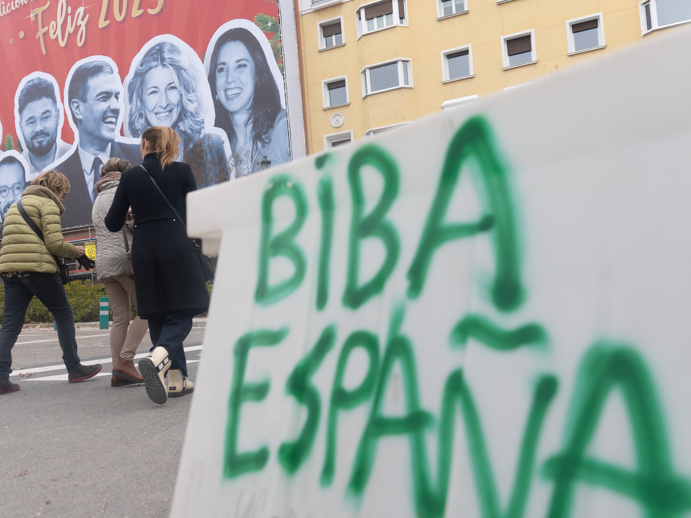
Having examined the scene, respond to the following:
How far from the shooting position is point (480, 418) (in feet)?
3.79

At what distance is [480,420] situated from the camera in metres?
1.15

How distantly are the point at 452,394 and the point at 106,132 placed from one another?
39439 millimetres

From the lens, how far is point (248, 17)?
3375 cm

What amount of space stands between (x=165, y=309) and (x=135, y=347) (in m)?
1.13

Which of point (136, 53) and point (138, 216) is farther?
point (136, 53)

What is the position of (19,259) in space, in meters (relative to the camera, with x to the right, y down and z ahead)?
(-2.65, 0.01, 5.94)

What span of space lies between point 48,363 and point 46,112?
1402 inches

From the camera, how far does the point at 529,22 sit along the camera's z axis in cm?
2941

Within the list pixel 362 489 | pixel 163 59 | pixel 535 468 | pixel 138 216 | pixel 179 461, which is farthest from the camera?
pixel 163 59

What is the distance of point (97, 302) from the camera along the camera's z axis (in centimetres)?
2024

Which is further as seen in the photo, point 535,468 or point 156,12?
point 156,12

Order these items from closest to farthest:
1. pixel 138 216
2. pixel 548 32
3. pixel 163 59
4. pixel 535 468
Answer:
1. pixel 535 468
2. pixel 138 216
3. pixel 548 32
4. pixel 163 59

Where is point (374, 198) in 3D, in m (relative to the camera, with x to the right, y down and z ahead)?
(0.06, -0.12, 1.46)

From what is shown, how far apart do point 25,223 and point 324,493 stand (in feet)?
17.4

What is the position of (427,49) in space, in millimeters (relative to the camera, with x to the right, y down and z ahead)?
(3478, -8851, 31179)

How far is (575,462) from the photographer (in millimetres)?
1011

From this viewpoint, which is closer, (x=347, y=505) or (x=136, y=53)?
(x=347, y=505)

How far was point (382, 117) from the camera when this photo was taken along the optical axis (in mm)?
31064

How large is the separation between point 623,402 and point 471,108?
56cm

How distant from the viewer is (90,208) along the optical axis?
38843 millimetres

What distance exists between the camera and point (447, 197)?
131 centimetres

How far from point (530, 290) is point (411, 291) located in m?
0.27
